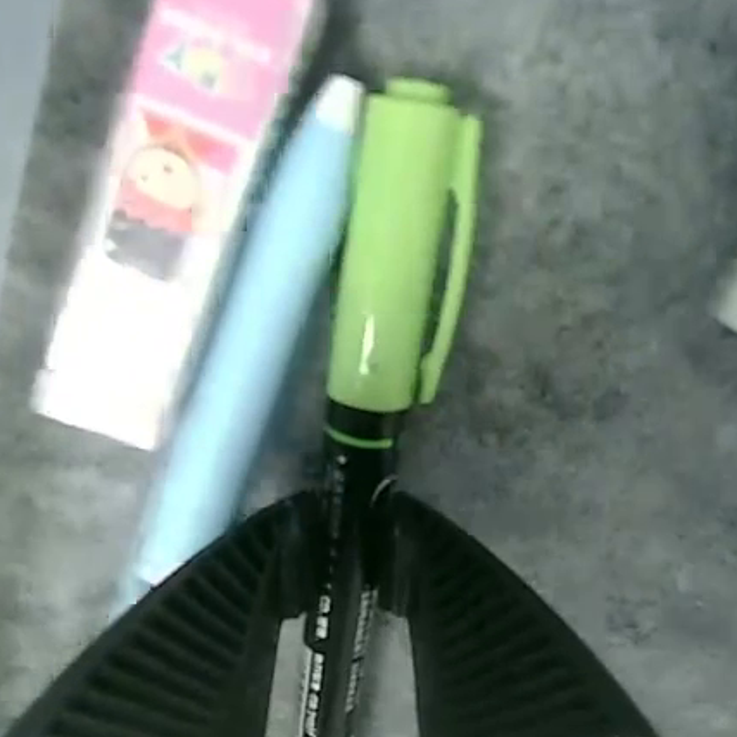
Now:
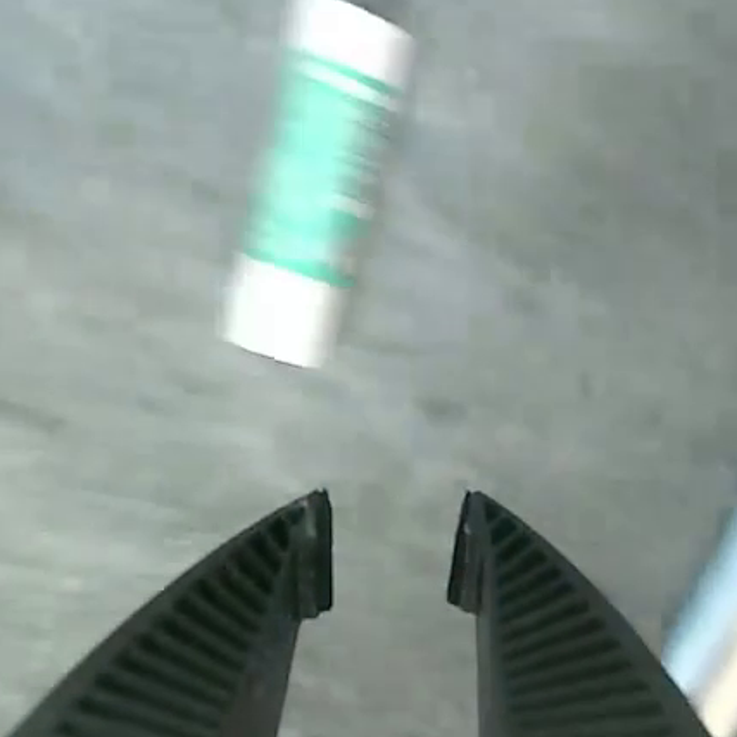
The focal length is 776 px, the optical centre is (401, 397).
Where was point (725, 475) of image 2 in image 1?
out of view
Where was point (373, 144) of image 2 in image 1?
out of view
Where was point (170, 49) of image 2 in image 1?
out of view
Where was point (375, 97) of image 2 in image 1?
out of view
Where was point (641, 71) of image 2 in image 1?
out of view
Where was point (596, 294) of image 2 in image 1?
out of view
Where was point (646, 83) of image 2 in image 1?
out of view
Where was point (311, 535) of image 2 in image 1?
on the gripper
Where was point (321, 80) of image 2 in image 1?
out of view
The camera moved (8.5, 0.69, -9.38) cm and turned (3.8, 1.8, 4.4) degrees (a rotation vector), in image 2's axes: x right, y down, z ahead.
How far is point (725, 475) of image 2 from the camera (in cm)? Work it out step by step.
Same point in image 1: out of view, so can't triangulate
Estimated depth ≈ 22.1 cm
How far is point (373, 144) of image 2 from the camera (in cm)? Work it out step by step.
Same point in image 1: out of view, so can't triangulate
Estimated depth ≈ 19.5 cm
